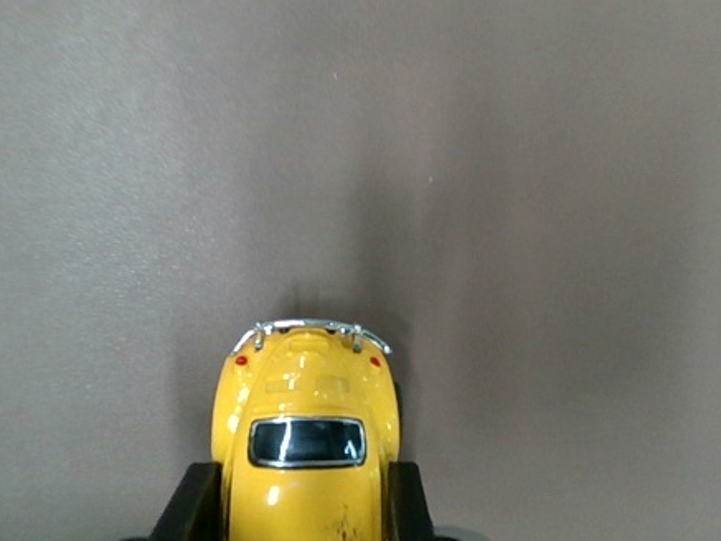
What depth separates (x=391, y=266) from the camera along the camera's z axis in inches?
7.61

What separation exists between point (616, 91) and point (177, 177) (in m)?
0.13

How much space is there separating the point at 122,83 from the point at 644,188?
0.16 meters

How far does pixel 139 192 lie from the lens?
183 millimetres

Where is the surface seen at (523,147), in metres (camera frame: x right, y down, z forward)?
(0.049, -0.037, 0.193)

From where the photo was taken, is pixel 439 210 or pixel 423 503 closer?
pixel 423 503

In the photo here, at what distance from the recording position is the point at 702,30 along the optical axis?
19.3 cm

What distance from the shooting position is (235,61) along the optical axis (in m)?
0.18

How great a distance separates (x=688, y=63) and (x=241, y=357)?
158 millimetres

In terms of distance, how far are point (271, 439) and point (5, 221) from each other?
10.4 cm

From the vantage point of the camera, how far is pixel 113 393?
190 millimetres

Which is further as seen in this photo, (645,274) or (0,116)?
(645,274)

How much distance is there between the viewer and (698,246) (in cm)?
20.2

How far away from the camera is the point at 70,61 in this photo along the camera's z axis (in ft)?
0.58

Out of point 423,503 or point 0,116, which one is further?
point 0,116

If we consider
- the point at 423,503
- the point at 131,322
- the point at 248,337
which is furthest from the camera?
the point at 131,322

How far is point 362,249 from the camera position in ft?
0.63

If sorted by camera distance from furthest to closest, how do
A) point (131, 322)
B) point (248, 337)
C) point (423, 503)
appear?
point (131, 322) → point (248, 337) → point (423, 503)

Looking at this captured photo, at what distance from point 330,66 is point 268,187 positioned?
3.9 centimetres

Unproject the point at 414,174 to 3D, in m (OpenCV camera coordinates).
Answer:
(0.016, -0.029, 0.190)

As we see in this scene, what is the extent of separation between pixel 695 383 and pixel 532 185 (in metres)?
0.08

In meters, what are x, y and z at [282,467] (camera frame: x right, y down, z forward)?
(-0.017, 0.044, 0.142)

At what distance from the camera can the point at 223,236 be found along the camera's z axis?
0.19 metres
